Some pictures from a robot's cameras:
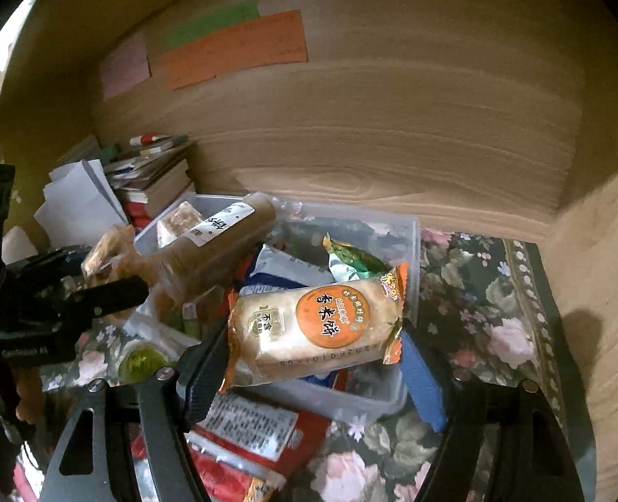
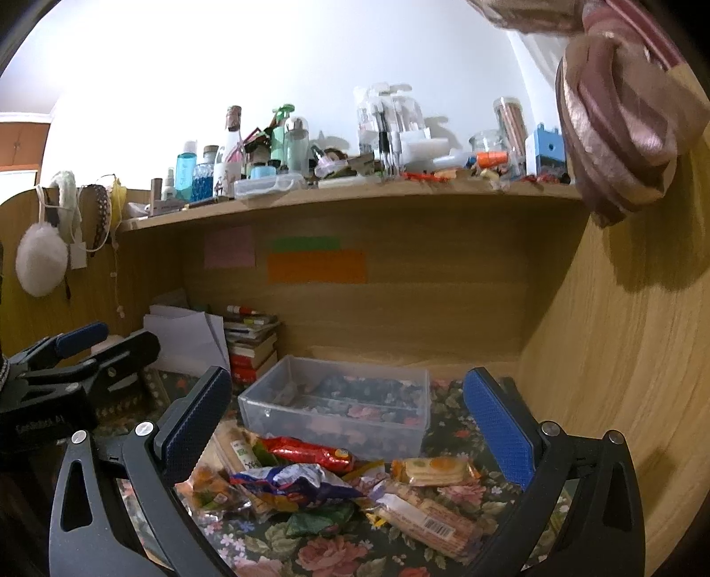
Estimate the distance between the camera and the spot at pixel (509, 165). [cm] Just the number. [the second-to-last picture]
20.7

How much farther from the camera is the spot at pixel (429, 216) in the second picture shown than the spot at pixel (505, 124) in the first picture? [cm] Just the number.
27.6

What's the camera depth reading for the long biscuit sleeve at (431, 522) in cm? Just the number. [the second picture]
17.8

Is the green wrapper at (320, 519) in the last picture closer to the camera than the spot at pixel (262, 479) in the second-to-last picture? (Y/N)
N

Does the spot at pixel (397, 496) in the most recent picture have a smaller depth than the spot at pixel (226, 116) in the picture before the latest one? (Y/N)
Y

